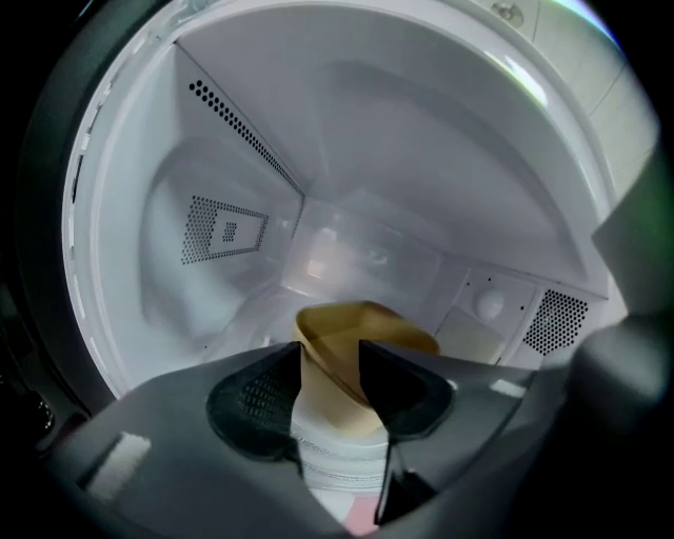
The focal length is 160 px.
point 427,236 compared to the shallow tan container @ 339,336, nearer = the shallow tan container @ 339,336
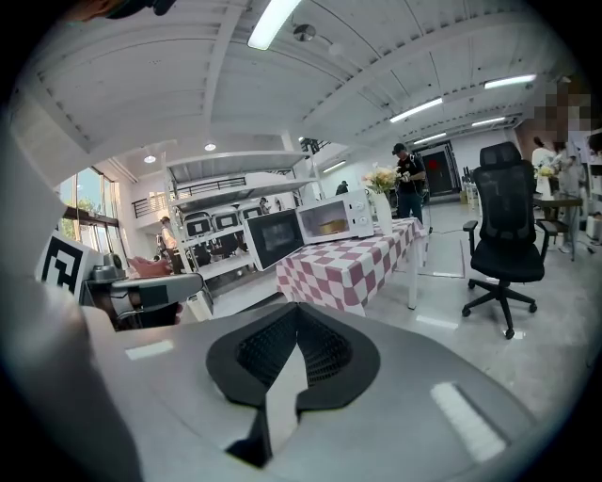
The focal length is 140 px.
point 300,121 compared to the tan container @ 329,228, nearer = the tan container @ 329,228
